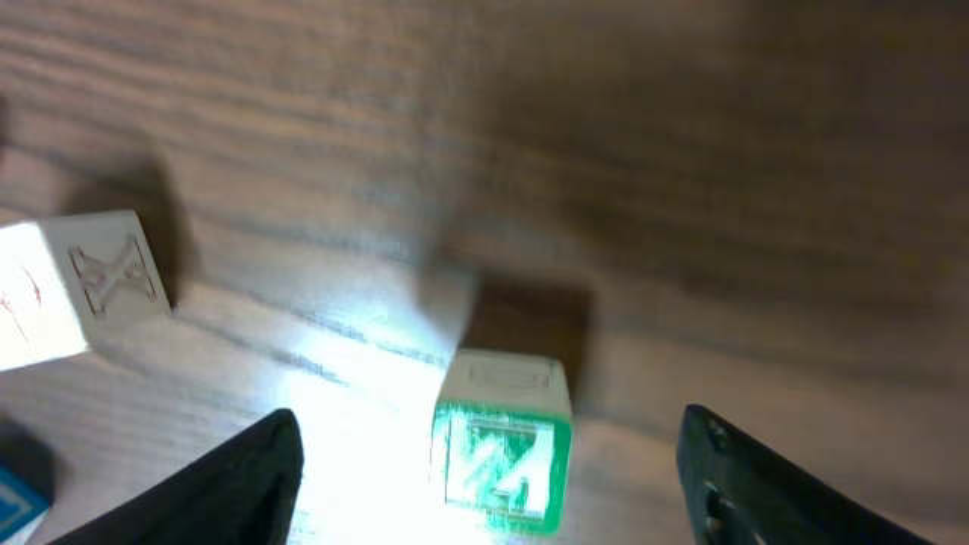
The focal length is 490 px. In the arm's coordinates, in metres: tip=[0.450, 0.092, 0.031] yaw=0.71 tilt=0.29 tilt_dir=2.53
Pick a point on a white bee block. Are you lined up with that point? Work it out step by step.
White bee block: at (82, 288)
Going straight down, the gripper lands at: (483, 425)
Gap right in the image: about -0.094 m
Gap up in the image: about 0.027 m
Image right, in the arm's axes = (cos(yaw), sin(yaw)) = (cos(0.71), sin(0.71)) = (0.758, 0.652)
Image up, in the arm's axes = (-sin(yaw), cos(yaw)) = (-0.652, 0.758)
Move = gap right * image right + gap up * image up = -0.094 * (0.758, 0.652) + 0.027 * (-0.652, 0.758) = (-0.089, -0.041) m
Target = tip + move = (0.450, 0.092) + (-0.089, -0.041) = (0.361, 0.051) m
Length of the move = sqrt((-0.089)^2 + (-0.041)^2) = 0.098 m
Lined up (within 0.02 m)? 0.098 >= 0.02, so no
